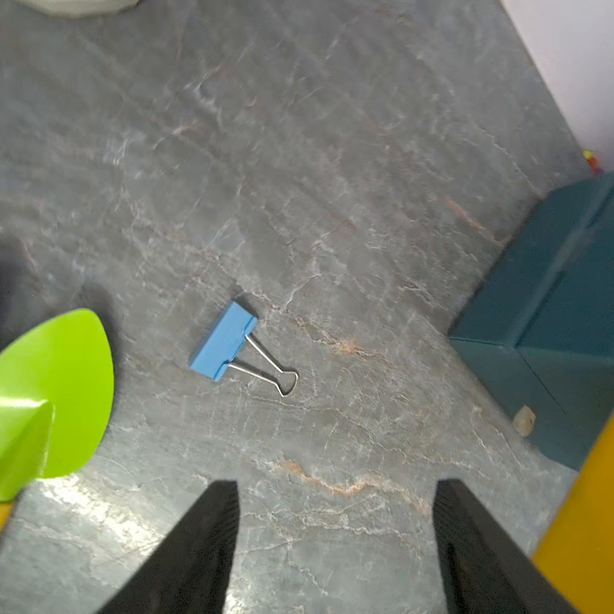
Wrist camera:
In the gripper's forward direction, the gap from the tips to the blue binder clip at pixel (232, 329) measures 0.151 metres.
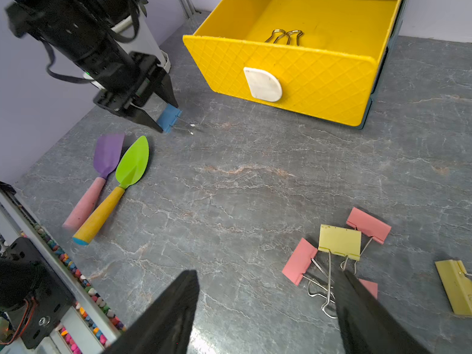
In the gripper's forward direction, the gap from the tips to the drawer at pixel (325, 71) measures 0.115 metres.
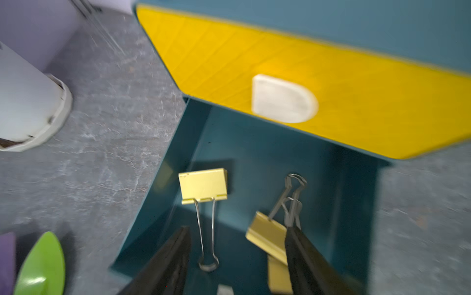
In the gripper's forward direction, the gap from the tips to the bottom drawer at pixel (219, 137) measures 0.133 metres.
